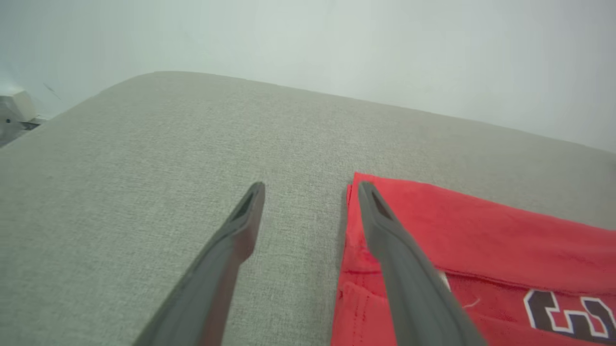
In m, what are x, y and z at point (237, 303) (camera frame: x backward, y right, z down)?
(-0.145, -0.045, 0.076)

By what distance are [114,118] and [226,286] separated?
1.014 ft

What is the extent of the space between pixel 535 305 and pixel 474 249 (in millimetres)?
55

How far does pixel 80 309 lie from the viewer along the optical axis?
0.435 ft

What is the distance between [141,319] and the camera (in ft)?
0.43

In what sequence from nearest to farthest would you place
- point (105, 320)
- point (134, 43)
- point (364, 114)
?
point (105, 320) → point (364, 114) → point (134, 43)

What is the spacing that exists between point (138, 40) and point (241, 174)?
0.58 m

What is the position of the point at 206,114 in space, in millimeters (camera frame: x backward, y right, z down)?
(-290, -128, -87)

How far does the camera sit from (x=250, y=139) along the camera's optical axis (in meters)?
0.26

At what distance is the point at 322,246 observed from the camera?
176 mm

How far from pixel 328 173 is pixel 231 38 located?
47.7 cm

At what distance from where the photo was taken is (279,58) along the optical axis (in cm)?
54.2

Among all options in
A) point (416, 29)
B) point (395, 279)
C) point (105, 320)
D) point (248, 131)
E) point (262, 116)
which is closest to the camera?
point (395, 279)

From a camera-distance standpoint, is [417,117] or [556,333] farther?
[417,117]

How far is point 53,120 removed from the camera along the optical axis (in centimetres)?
26.7

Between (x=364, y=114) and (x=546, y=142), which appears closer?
(x=364, y=114)

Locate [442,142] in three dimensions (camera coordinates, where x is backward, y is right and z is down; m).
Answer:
(-0.313, 0.182, -0.055)

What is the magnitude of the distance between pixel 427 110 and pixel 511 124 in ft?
0.77

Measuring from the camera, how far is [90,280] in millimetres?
143

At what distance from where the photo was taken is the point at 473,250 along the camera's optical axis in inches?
7.17

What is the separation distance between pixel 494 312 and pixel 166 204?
25.6 cm

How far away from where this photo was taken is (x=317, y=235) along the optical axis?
0.595 feet

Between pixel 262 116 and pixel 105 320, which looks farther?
pixel 262 116
